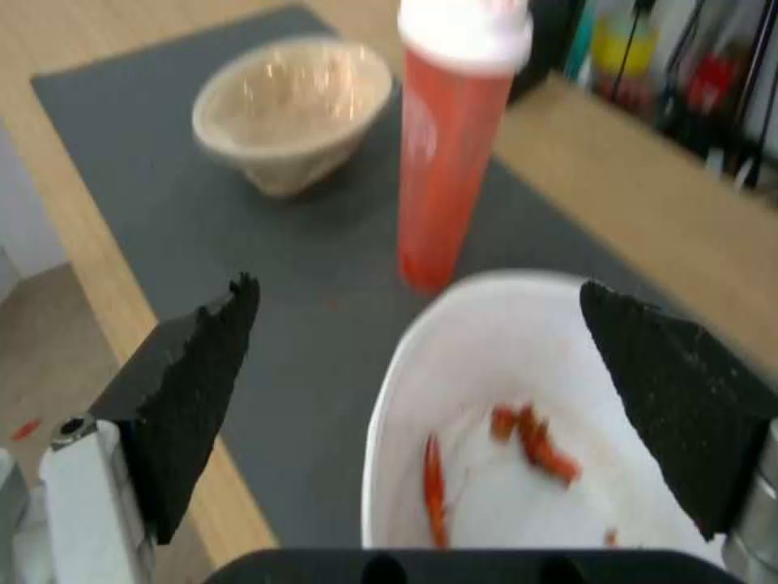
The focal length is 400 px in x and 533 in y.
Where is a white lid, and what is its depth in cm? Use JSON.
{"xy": [476, 37], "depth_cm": 23.2}
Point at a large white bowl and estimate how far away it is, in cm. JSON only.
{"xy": [506, 339], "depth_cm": 28.0}
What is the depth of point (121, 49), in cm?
55.7
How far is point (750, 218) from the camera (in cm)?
47.7
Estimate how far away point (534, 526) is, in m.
0.273
